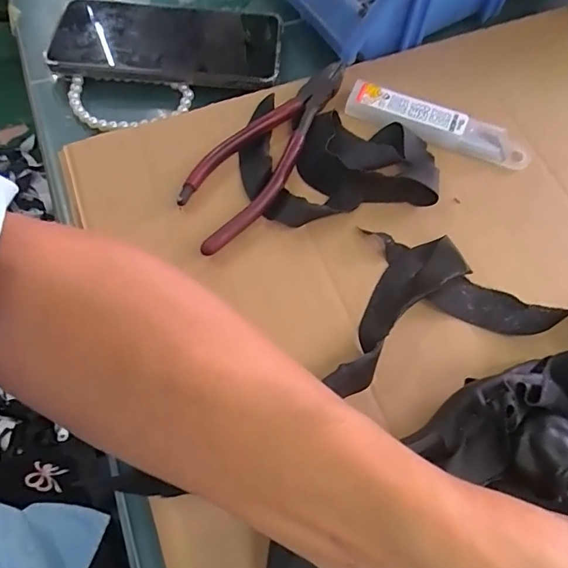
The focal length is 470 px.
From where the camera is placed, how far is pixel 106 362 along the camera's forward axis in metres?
0.155

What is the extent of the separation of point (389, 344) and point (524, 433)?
83 mm

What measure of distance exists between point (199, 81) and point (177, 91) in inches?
0.75

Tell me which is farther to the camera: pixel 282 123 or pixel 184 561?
pixel 282 123

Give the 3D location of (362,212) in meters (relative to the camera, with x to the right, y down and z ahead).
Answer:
(0.049, -0.045, 0.295)

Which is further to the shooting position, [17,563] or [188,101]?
[188,101]

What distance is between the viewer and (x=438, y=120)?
31.3 centimetres

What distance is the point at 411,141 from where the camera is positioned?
309 millimetres

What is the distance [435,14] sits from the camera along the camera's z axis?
0.346 metres

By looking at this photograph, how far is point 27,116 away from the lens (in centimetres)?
131.1

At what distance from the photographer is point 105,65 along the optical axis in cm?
33.2

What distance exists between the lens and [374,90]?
32.1 centimetres

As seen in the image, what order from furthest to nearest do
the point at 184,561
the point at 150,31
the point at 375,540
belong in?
the point at 150,31 > the point at 184,561 > the point at 375,540

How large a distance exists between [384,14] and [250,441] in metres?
0.304

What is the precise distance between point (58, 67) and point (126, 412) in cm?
28.1

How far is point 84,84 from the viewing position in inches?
13.36

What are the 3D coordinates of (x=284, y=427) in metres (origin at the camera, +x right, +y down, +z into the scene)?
(0.000, 0.045, 0.148)

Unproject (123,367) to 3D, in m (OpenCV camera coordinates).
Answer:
(-0.053, 0.028, 0.155)

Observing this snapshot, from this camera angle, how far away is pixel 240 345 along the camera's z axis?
165 millimetres

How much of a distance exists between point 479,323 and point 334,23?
0.237 meters

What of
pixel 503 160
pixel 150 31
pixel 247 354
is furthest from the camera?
pixel 150 31

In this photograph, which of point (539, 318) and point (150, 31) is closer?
point (539, 318)

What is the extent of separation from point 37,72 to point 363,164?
249 mm
